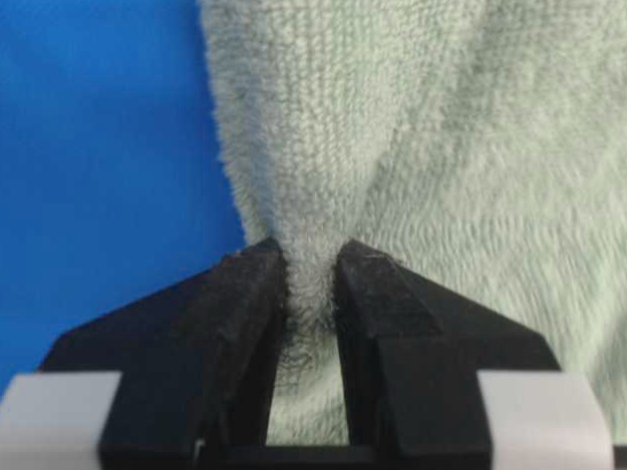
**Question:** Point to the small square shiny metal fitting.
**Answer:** No small square shiny metal fitting in view.

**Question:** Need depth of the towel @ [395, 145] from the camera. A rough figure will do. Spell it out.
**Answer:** Fourteen centimetres.

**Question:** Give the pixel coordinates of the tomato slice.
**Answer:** No tomato slice in view.

